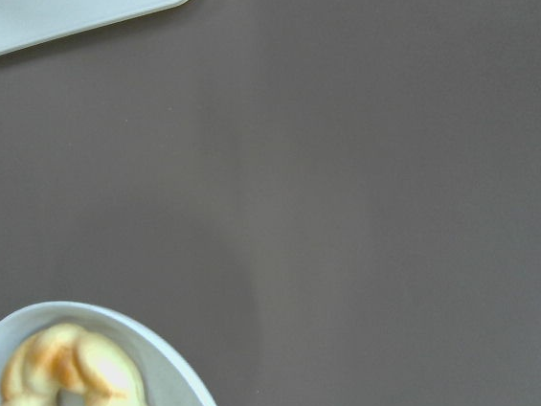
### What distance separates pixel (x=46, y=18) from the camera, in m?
Somewhere near 0.376 m.

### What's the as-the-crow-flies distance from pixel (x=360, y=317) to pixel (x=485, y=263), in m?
About 0.086 m, straight-line.

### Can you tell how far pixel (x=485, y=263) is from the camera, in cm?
27.1 cm.

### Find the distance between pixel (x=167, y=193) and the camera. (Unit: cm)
It's about 34.7 cm away.

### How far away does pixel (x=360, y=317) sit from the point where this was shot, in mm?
I'd estimate 299 mm.

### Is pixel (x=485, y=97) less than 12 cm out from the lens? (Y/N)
N

